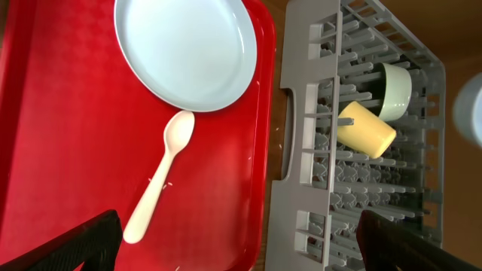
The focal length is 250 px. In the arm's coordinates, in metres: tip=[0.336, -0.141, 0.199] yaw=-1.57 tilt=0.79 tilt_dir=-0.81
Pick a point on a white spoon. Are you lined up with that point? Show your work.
White spoon: pixel (179, 127)
Going straight down, the gripper lands at: (127, 174)
Gap right in the picture: about 0.054 m
Gap up in the picture: about 0.055 m
Picture right, in the arm's axes = (cos(yaw), sin(yaw)) = (cos(-1.57), sin(-1.57)) = (0.001, -1.000)
Picture up, in the arm's axes = (-sin(yaw), cos(yaw)) = (1.000, 0.001)
Move = gap right * picture right + gap up * picture up = 0.054 * (0.001, -1.000) + 0.055 * (1.000, 0.001) = (0.055, -0.054) m
Target = tip + move = (0.336, -0.141) + (0.055, -0.054) = (0.391, -0.195) m
Distance to move = sqrt(0.055^2 + (-0.054)^2) = 0.077 m
Lined up (within 0.02 m)? 0.077 >= 0.02, so no
